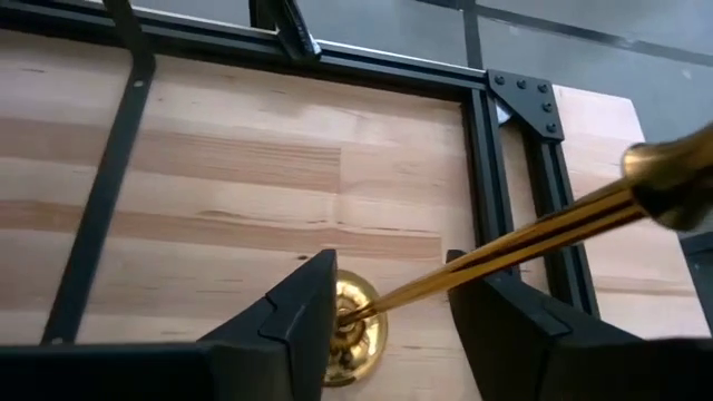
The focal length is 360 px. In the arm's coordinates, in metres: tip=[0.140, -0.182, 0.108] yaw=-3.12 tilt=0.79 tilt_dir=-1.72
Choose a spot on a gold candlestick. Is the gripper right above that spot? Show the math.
Gold candlestick: pixel (524, 242)
Going straight down, the gripper lands at: (348, 309)
Error right in the picture ≈ 0.014 m
Error up in the picture ≈ -0.006 m (measured parallel to the ground, though from here the point appears above the landing spot)
Picture right, in the arm's axes = (cos(yaw), sin(yaw)) = (cos(-3.12), sin(-3.12)) = (-1.000, -0.022)
Picture up, in the arm's axes = (-sin(yaw), cos(yaw)) = (0.022, -1.000)
Move = error right · picture right + error up · picture up = 0.014 · (-1.000, -0.022) + (-0.006) · (0.022, -1.000) = (-0.014, 0.006) m
Goal = tip + move = (0.140, -0.182) + (-0.014, 0.006) = (0.126, -0.176) m
Distance to move = √((-0.014)² + 0.006²) = 0.015 m
Lined up (within 0.02 m)? 0.015 < 0.02, so yes
